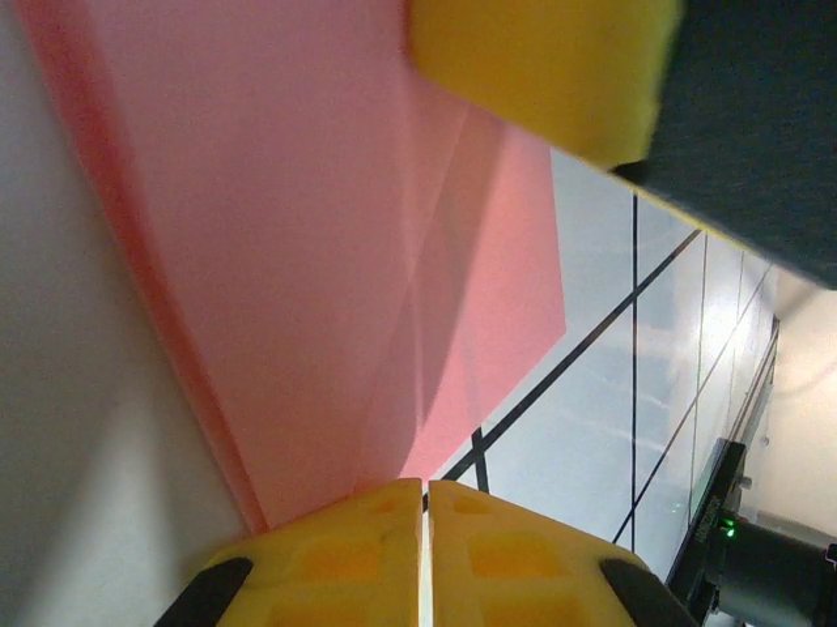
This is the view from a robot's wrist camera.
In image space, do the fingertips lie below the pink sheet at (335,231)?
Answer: Yes.
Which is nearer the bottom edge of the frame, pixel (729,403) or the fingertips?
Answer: The fingertips are nearer the bottom of the frame than pixel (729,403).
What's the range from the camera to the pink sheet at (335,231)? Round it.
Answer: Around 8 centimeters.
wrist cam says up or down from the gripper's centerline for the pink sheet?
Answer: In the picture, up.
